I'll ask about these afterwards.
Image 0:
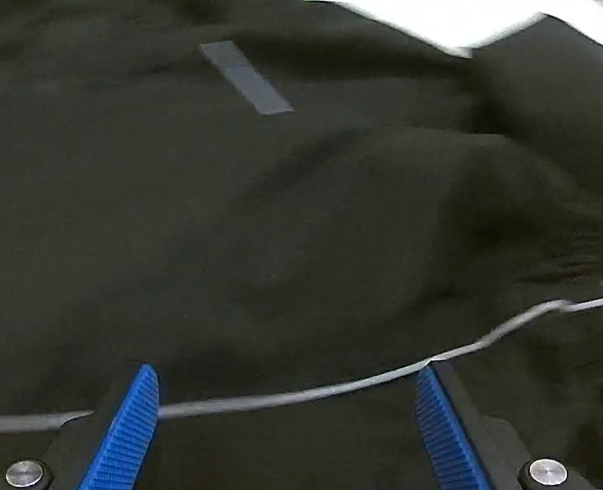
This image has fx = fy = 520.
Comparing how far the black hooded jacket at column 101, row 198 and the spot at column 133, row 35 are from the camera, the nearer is the black hooded jacket at column 101, row 198.
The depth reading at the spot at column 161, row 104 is 21.2 cm.
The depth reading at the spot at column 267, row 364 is 18.4 cm.
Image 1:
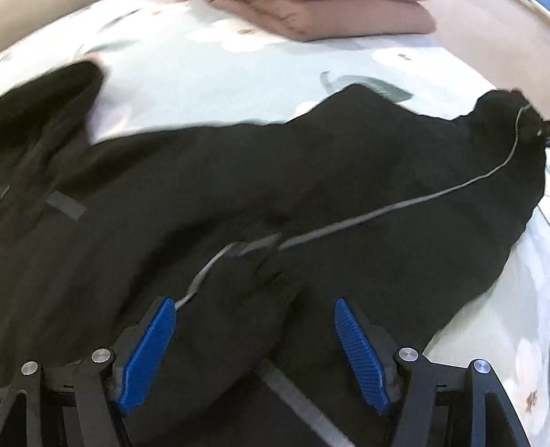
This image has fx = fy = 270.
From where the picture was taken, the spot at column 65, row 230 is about 18.5 cm away.
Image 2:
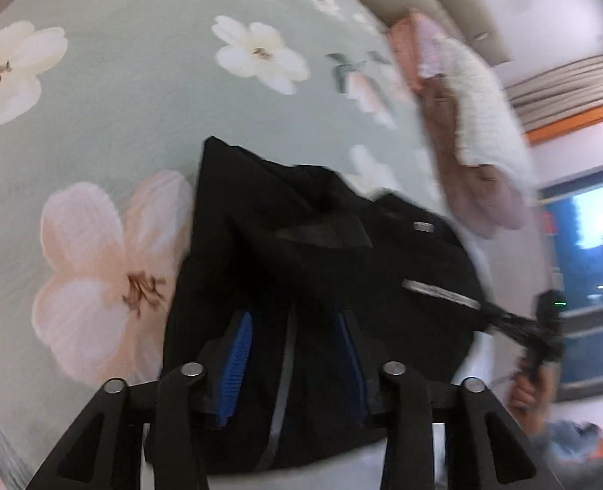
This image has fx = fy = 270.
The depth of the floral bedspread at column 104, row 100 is 19.1 cm.
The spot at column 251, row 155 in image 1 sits 22.0 cm from the camera.
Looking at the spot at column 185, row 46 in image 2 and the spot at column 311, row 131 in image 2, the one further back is the spot at column 311, row 131 in image 2.
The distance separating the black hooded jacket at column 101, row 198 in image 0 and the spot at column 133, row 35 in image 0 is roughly 8.3 cm.
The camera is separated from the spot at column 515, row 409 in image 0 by 20.7 cm.
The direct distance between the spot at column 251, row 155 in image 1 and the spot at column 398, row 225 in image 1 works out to 13.1 cm.
